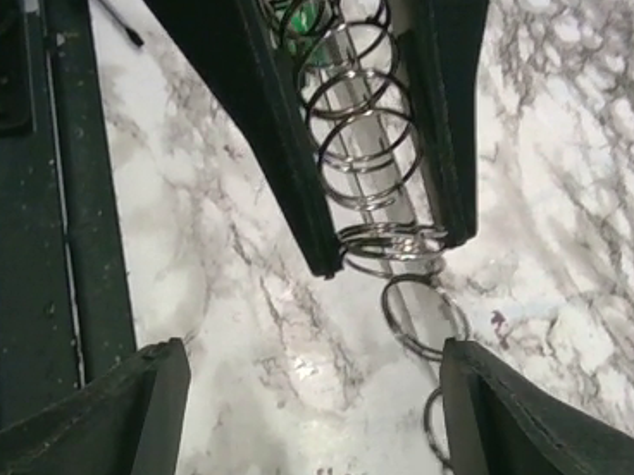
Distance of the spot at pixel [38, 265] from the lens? 15.5 inches
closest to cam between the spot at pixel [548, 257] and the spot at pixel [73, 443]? the spot at pixel [73, 443]
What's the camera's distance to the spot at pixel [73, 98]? 18.1 inches
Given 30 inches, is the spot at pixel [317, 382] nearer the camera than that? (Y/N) Y
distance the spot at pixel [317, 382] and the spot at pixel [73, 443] 11.4 inches
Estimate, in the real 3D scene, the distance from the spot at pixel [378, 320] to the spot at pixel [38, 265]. 7.8 inches
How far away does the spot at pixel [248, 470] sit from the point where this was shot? 13.6 inches
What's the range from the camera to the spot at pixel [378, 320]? 15.5 inches
